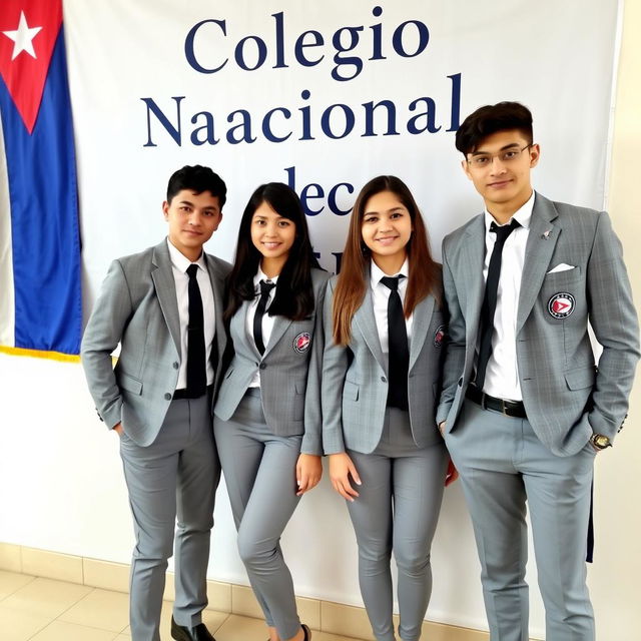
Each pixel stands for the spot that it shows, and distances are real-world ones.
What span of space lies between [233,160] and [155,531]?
146cm

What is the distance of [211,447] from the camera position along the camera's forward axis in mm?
2227

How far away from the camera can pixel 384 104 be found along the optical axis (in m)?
2.18

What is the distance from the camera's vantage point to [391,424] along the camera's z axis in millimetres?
1951

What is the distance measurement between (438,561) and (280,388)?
1.02 metres

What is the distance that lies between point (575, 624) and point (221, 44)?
2.38 metres

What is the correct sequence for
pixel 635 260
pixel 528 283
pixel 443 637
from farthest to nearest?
pixel 443 637
pixel 635 260
pixel 528 283

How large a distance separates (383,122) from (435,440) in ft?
3.86

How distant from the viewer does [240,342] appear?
2.08 metres

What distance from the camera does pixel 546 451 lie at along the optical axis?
5.64ft

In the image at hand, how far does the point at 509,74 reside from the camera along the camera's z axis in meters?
2.03

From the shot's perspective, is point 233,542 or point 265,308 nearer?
point 265,308

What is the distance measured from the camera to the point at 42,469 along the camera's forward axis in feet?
9.35

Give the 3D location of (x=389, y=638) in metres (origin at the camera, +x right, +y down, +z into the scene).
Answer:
(0.25, 1.14, 2.11)

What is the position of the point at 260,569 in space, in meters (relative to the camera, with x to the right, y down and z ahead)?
(-0.21, 0.89, 2.10)

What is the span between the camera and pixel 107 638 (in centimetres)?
249

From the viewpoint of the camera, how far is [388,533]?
2066 mm

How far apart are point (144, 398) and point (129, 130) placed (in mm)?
1163

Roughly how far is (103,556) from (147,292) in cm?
154

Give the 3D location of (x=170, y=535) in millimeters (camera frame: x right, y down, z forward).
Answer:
(-558, 800, 2180)

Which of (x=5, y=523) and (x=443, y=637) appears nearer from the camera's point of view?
(x=443, y=637)

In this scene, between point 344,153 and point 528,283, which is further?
point 344,153

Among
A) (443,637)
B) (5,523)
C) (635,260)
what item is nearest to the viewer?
(635,260)
